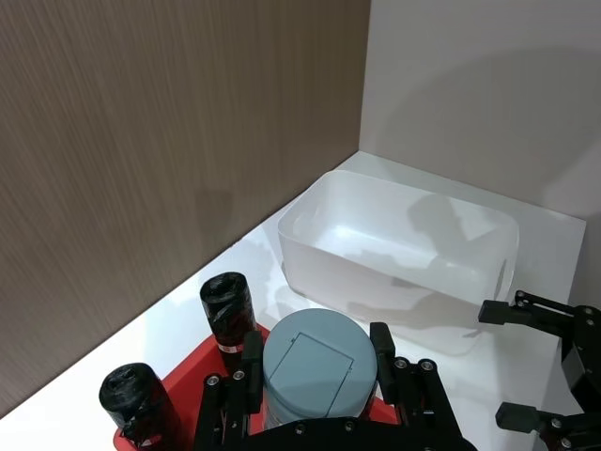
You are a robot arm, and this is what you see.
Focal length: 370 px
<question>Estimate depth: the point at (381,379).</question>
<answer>Somewhere near 15.8 centimetres.</answer>
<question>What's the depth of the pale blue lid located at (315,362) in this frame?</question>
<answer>That's 16.4 centimetres.</answer>
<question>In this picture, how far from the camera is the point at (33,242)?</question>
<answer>38.5 centimetres.</answer>
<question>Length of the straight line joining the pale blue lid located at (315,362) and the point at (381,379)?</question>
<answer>That's roughly 2.9 centimetres.</answer>
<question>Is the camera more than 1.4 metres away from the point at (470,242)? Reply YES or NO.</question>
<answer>NO</answer>
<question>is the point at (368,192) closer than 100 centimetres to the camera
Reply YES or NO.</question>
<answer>YES</answer>
